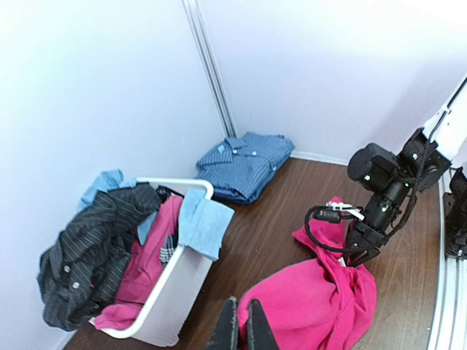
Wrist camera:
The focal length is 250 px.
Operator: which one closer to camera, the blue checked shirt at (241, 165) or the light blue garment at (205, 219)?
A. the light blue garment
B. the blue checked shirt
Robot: A.
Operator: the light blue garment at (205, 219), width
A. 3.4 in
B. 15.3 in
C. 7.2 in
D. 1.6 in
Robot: A.
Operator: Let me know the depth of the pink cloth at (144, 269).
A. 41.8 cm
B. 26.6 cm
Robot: A.
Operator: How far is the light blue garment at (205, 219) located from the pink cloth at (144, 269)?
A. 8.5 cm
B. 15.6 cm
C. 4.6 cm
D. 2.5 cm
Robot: B.
